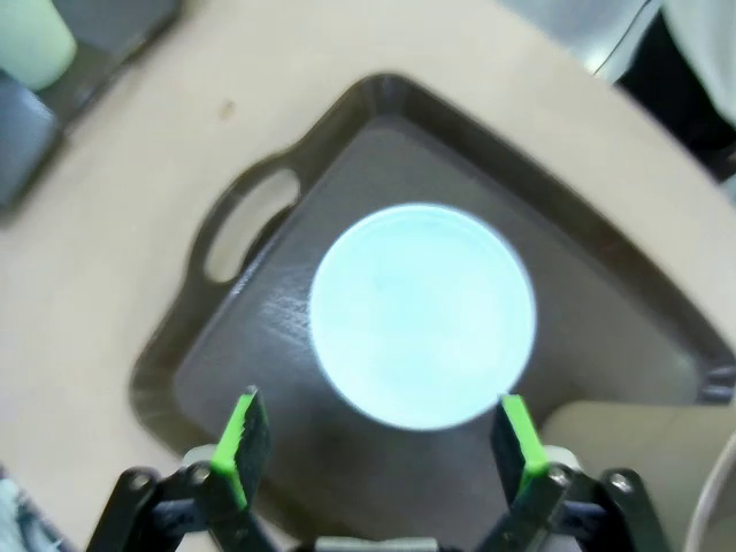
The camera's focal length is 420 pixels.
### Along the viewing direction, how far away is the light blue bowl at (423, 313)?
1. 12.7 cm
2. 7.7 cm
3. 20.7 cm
3. 20.7 cm

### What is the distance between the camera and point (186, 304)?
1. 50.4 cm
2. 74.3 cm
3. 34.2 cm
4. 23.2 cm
4. 23.2 cm

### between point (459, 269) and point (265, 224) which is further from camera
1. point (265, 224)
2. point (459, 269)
1. point (265, 224)

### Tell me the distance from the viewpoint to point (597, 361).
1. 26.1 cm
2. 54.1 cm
1. 26.1 cm

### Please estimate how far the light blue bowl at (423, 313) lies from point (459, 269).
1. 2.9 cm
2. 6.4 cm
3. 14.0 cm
1. 2.9 cm

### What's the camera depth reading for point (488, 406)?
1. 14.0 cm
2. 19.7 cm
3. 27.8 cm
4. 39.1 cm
2. 19.7 cm

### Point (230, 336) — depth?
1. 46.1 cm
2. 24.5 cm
2. 24.5 cm

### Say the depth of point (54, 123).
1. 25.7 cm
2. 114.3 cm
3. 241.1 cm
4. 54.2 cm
1. 25.7 cm

